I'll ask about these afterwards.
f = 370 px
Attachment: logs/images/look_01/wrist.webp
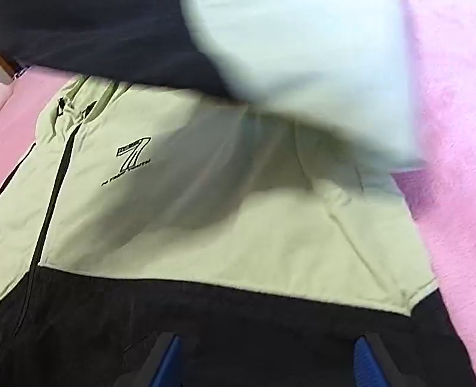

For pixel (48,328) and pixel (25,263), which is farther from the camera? pixel (25,263)
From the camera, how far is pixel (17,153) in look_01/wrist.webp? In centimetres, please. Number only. 60.8
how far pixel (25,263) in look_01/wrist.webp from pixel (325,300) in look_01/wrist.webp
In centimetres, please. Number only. 26.7
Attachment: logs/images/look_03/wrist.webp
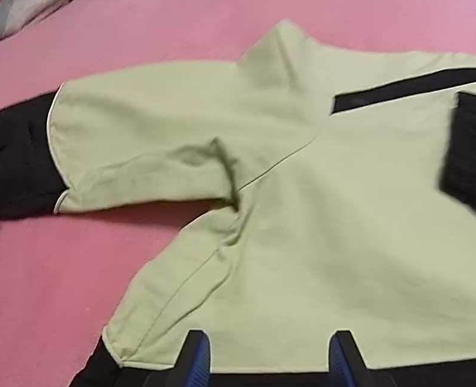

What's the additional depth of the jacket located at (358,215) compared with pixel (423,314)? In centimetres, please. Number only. 4.1
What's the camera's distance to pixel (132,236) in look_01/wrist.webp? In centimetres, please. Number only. 22.2
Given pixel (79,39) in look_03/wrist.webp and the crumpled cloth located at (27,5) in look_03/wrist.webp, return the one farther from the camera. crumpled cloth located at (27,5) in look_03/wrist.webp
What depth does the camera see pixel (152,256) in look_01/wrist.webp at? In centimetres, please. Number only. 20.1
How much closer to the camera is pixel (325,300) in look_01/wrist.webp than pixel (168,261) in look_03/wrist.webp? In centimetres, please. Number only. 6.2
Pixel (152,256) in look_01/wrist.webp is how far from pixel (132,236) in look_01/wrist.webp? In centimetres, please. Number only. 2.9
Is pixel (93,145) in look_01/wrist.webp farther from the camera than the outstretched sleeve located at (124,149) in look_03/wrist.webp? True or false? True
